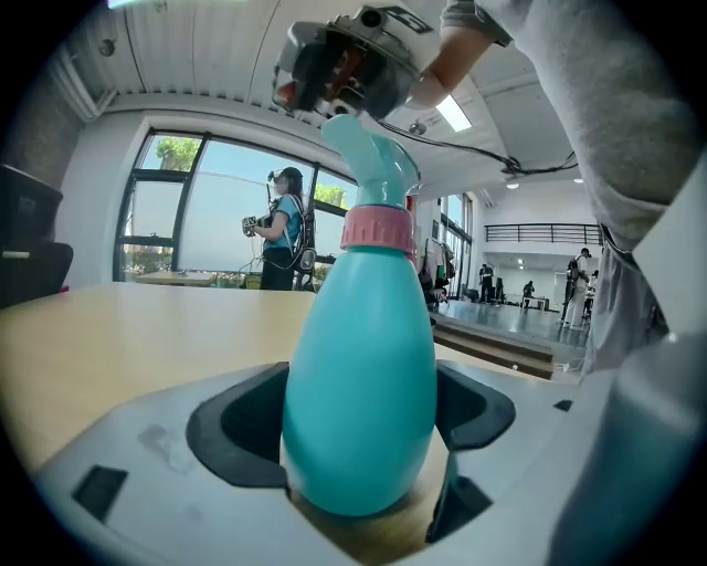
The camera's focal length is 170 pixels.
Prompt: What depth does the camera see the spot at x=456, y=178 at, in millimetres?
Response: The camera is 2374 mm from the spot at x=456, y=178.

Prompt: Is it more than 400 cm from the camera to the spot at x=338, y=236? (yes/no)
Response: no

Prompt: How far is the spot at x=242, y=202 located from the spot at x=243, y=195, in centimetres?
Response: About 9.7 cm, straight-line.

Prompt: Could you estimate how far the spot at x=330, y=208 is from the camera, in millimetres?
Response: About 2344 mm from the camera.

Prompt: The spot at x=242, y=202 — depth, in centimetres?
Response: The camera is 166.3 cm from the spot at x=242, y=202.

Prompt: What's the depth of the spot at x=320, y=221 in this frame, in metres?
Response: Maybe 2.286 m.

